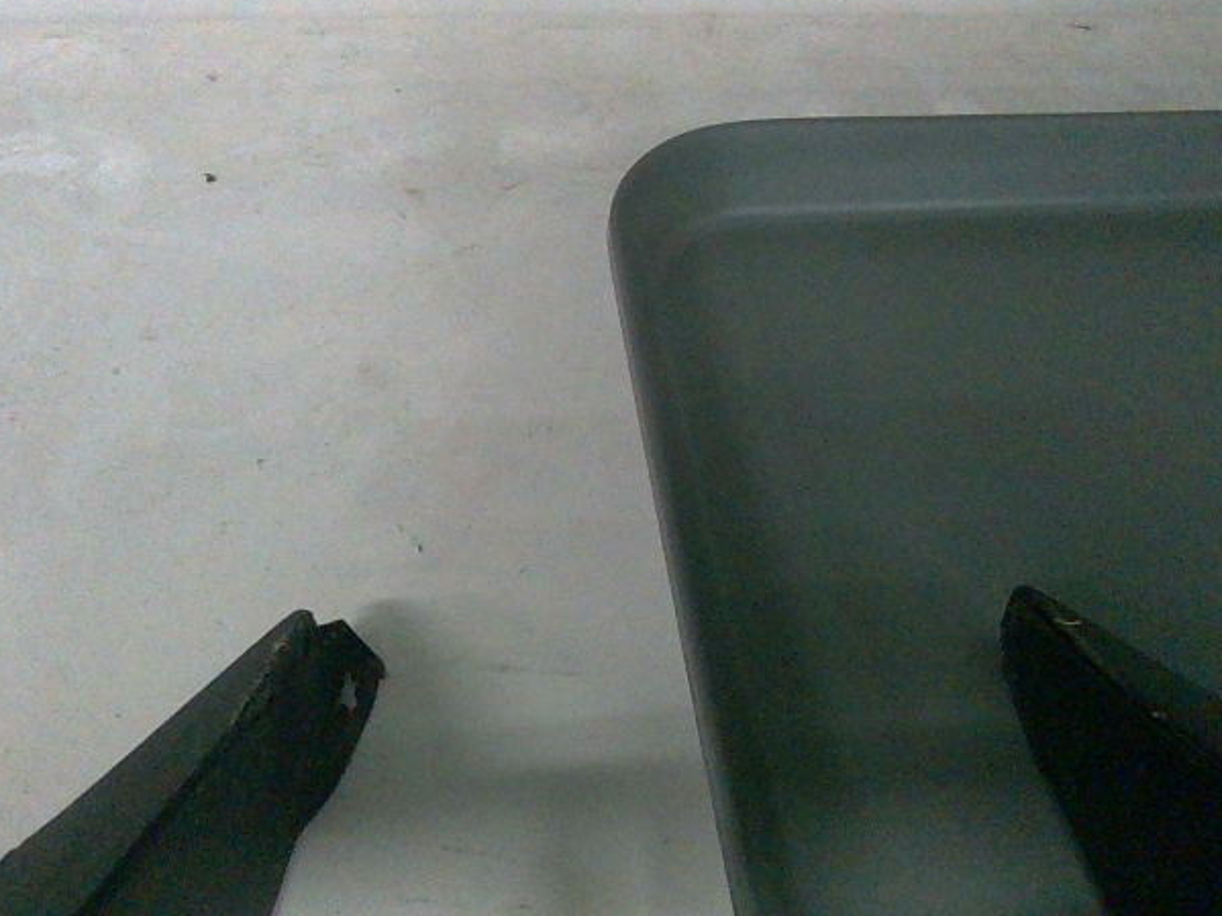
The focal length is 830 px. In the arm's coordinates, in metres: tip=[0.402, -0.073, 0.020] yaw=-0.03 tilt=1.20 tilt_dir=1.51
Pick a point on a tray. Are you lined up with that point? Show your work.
Tray: at (937, 388)
Going straight down, the gripper lands at: (648, 647)
Offset right in the picture ≈ 0.051 m
Offset up in the picture ≈ 0.046 m
Picture right, in the arm's axes = (cos(yaw), sin(yaw)) = (cos(-0.03), sin(-0.03)) = (1.000, -0.030)
Picture up, in the arm's axes = (-sin(yaw), cos(yaw)) = (0.030, 1.000)
Move = offset right * picture right + offset up * picture up = 0.051 * (1.000, -0.030) + 0.046 * (0.030, 1.000) = (0.052, 0.044) m
Goal = tip + move = (0.402, -0.073) + (0.052, 0.044) = (0.454, -0.029) m
Length of the move = sqrt(0.052^2 + 0.044^2) = 0.068 m
Lined up (within 0.02 m)? 0.068 >= 0.02, so no
